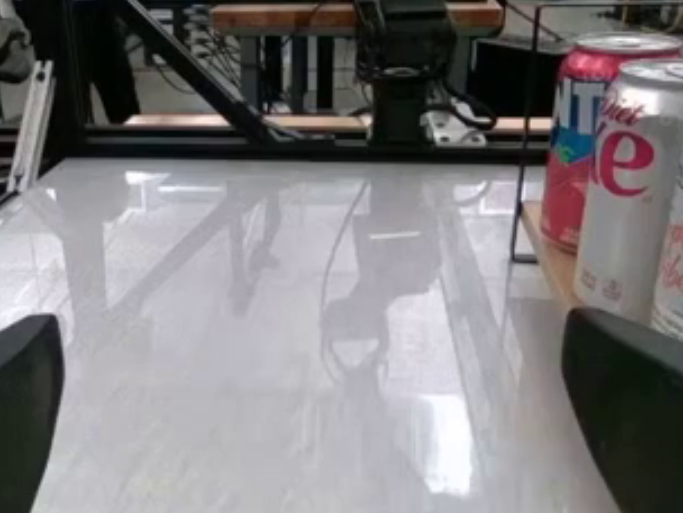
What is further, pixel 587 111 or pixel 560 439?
pixel 587 111

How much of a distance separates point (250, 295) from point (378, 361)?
0.367 ft

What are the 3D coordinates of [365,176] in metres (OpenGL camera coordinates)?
(0.021, 0.079, -0.726)

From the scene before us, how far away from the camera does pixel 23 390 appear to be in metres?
0.09

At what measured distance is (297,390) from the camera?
15.83 inches

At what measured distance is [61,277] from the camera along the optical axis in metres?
0.51

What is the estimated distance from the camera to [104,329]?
451mm

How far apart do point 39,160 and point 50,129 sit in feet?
0.22

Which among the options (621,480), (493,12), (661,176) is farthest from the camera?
(493,12)

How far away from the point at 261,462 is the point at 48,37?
0.55m

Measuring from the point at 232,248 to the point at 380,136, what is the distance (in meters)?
0.26

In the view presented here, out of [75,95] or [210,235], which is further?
[75,95]

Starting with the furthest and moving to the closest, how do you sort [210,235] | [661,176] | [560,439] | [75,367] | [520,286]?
1. [210,235]
2. [520,286]
3. [75,367]
4. [560,439]
5. [661,176]

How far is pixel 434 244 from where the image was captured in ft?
1.91

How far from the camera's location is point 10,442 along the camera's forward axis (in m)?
0.08

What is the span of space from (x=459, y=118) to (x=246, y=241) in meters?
0.32

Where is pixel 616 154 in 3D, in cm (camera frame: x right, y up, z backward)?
(12.3, 4.7, -34.9)

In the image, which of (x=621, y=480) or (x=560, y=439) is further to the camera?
(x=560, y=439)

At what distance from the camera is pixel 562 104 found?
0.44 meters

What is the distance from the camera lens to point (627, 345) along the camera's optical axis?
9.8cm

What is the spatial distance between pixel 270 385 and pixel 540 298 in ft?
0.66

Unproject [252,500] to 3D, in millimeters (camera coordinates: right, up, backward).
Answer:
(-40, -108, -325)

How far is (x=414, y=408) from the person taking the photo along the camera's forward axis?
1.286 feet
